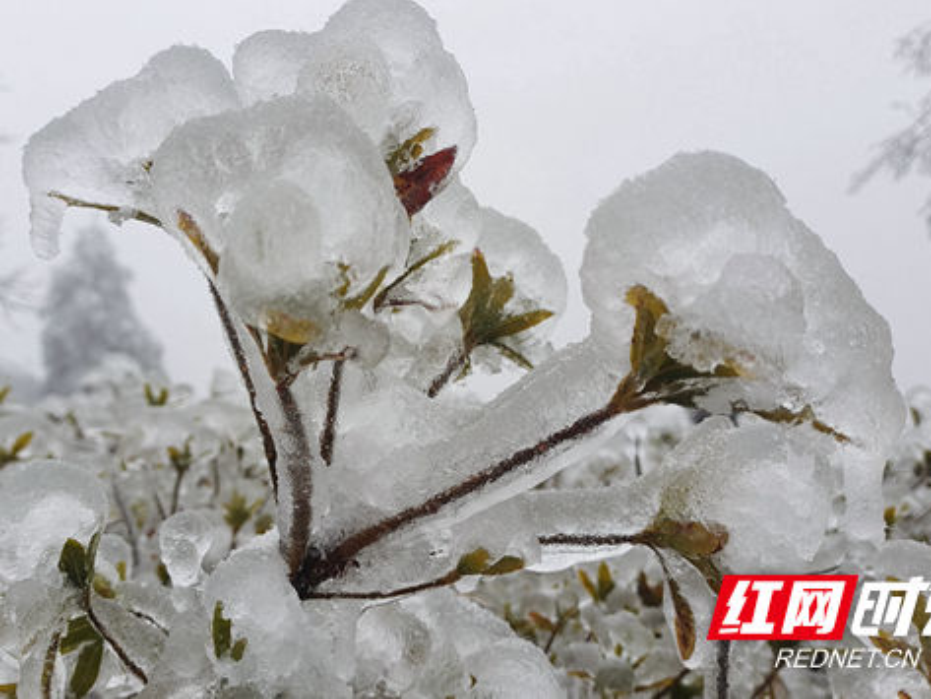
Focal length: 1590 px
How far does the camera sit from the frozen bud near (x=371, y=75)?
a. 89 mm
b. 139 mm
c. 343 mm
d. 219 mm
c.

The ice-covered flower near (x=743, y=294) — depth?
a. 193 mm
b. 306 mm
b.

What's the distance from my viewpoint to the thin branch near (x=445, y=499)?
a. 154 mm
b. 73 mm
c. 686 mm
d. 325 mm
d.

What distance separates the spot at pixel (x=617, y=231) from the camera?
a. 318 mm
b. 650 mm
a.

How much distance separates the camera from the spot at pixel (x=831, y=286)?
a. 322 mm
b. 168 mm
a.

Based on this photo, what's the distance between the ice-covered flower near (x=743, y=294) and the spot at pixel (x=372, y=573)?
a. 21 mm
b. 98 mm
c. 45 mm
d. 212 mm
b.

